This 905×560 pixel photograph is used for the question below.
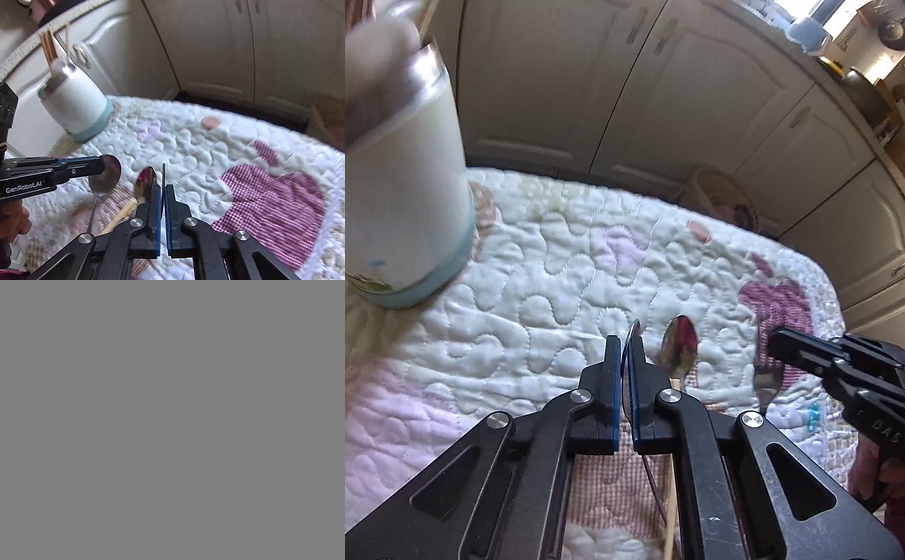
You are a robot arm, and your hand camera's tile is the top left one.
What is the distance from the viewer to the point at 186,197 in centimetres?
16.3

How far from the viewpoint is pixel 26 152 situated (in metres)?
0.370

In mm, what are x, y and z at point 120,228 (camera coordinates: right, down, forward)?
(-25, 44, 71)

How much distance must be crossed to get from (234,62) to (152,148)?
65.2 centimetres

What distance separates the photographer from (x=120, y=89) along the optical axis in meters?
0.644

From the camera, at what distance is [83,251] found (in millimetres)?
51

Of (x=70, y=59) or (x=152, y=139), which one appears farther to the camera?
(x=70, y=59)

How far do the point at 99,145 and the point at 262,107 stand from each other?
808 mm

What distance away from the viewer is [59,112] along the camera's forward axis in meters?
0.218

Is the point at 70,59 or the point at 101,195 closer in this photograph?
the point at 101,195

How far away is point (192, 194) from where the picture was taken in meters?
0.163

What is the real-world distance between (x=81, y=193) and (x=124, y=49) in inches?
23.72

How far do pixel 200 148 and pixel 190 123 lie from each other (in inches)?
1.54

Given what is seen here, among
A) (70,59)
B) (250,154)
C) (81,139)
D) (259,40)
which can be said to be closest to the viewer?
(250,154)

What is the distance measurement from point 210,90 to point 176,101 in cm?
23.0

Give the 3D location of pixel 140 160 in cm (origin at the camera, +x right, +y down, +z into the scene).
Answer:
(-4.0, 2.6, 20.4)

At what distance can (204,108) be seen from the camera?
229 millimetres

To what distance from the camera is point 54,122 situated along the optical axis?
0.440 metres

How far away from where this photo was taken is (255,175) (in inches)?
5.94

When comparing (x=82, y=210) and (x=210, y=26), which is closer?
(x=82, y=210)

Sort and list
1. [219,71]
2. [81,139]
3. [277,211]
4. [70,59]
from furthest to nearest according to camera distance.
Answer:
[219,71] → [70,59] → [81,139] → [277,211]

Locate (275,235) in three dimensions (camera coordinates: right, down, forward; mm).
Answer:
(97, 85, 110)

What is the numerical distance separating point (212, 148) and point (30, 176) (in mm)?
180
